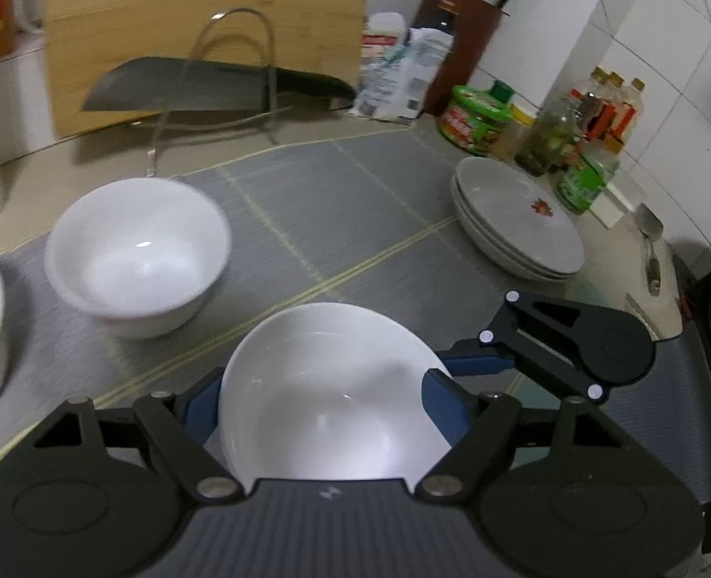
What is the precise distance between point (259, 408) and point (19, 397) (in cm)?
15.0

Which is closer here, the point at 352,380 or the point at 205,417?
the point at 205,417

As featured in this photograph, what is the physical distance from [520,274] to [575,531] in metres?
0.35

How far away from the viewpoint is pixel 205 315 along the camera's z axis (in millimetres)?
233

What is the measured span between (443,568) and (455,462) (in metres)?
0.03

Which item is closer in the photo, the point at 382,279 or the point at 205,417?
the point at 205,417

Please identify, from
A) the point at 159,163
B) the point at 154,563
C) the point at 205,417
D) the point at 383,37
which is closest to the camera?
the point at 154,563

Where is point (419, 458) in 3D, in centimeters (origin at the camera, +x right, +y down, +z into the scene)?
(3.0, 7.6, 16.0)

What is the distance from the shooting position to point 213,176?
319 millimetres

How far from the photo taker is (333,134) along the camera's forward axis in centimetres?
44.0

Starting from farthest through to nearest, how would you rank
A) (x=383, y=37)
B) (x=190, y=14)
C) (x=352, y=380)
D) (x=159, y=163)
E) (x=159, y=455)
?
(x=383, y=37) → (x=159, y=163) → (x=190, y=14) → (x=352, y=380) → (x=159, y=455)

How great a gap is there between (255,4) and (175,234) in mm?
235

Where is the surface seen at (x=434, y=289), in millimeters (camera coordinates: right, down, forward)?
(68, 1, 325)

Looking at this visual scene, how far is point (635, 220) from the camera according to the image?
74.0 cm

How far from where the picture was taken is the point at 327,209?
34.2 cm

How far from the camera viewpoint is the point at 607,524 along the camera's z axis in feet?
0.14

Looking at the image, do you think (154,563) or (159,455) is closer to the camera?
(154,563)

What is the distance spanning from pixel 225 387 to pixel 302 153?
12.47 inches

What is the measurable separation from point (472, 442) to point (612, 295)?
506mm

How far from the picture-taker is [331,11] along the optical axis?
0.34 m

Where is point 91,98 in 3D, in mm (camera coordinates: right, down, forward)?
(-196, -144, 211)

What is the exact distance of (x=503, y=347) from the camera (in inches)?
6.87

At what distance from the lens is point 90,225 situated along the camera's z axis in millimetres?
196
